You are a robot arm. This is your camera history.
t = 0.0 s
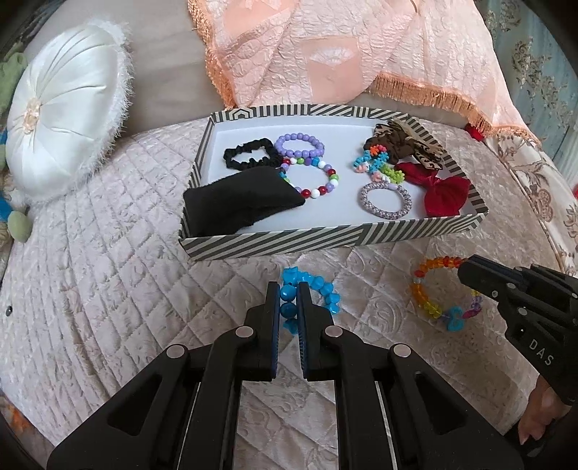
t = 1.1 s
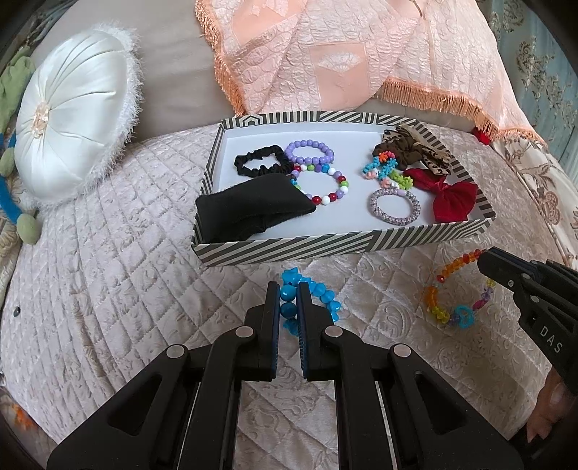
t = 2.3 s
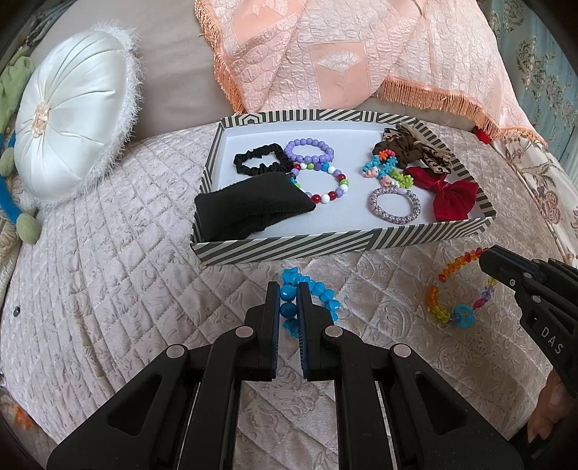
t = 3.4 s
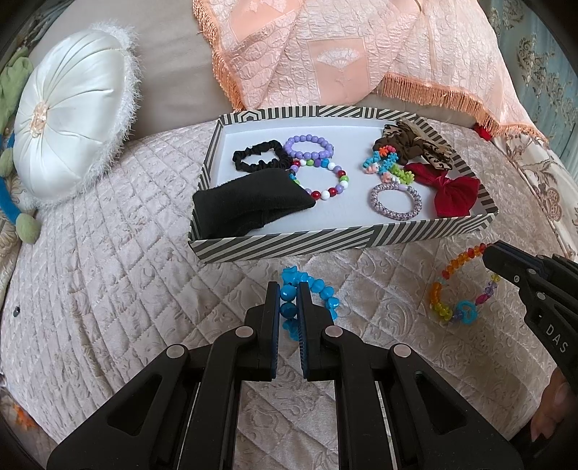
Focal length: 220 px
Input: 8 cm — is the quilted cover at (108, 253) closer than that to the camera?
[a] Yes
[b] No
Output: [b] No
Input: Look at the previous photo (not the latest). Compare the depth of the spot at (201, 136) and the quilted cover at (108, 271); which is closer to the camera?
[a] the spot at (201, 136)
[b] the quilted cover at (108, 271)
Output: [b] the quilted cover at (108, 271)
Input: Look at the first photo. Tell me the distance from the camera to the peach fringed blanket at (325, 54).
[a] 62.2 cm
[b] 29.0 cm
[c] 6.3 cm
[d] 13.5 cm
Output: [b] 29.0 cm
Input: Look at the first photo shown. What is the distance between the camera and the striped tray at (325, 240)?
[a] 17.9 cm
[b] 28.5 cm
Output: [a] 17.9 cm
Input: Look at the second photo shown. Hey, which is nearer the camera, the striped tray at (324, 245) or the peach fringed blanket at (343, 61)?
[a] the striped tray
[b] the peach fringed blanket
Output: [a] the striped tray
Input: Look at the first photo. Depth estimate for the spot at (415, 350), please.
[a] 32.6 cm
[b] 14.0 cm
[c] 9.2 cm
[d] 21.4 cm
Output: [b] 14.0 cm
